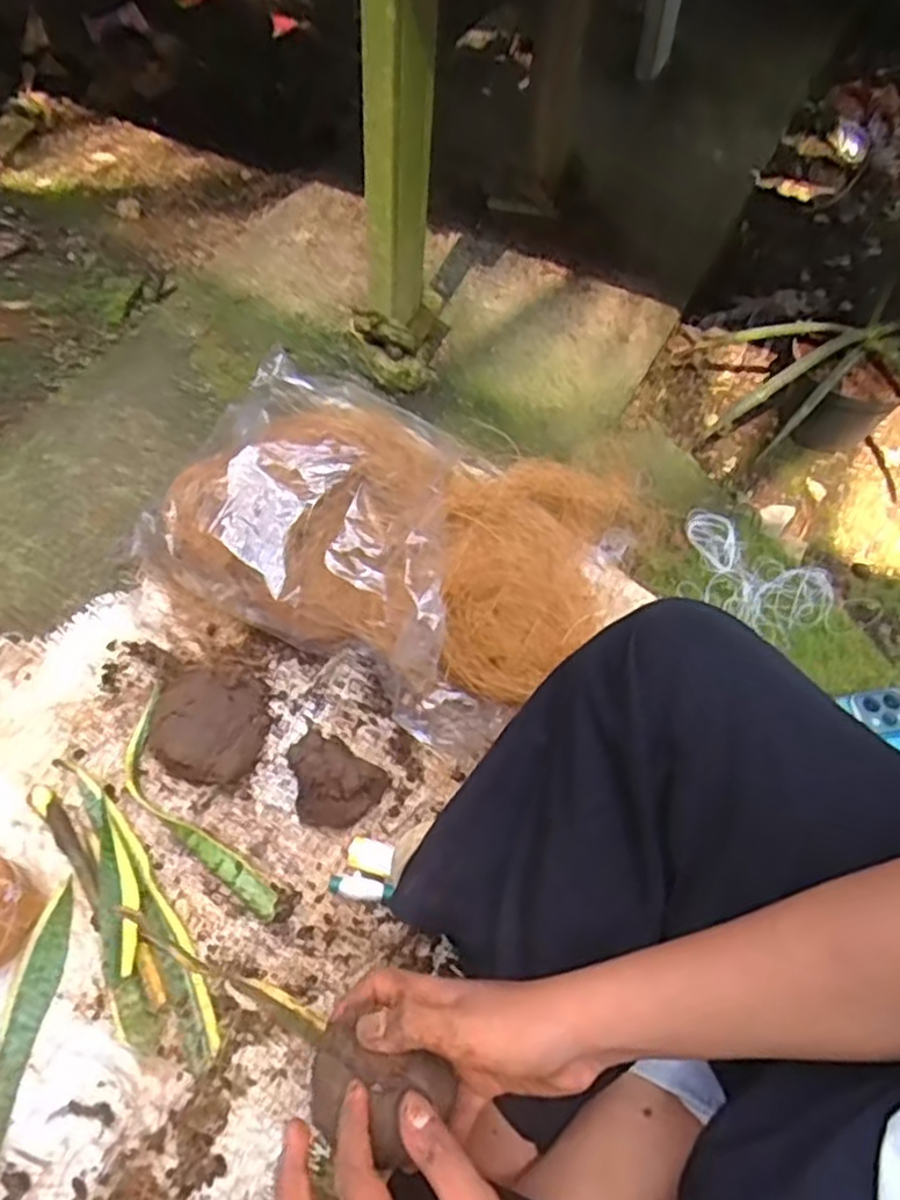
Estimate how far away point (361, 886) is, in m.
0.656
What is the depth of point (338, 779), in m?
0.673
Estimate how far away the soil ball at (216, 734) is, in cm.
72.3
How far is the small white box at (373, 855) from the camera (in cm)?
67.6
